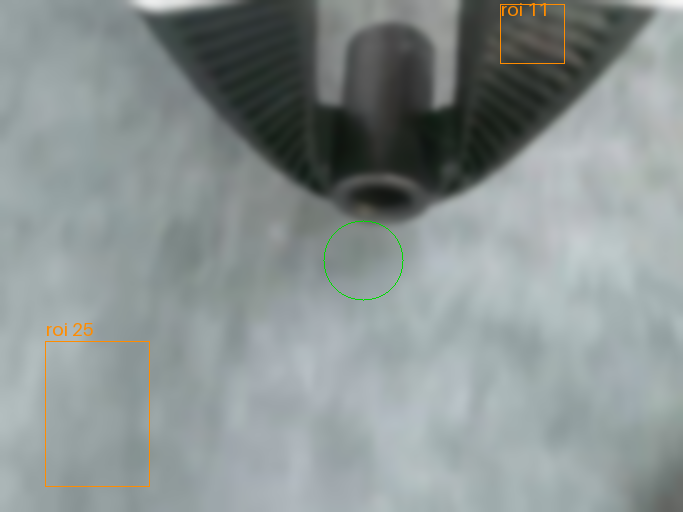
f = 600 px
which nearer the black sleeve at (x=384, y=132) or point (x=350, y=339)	the black sleeve at (x=384, y=132)
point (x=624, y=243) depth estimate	6 inches
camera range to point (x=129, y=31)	6 inches
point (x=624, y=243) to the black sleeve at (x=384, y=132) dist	3 inches
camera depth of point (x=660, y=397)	6 inches
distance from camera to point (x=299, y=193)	6 inches
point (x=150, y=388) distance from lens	6 inches
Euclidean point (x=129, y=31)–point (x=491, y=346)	5 inches
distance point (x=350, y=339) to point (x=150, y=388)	2 inches
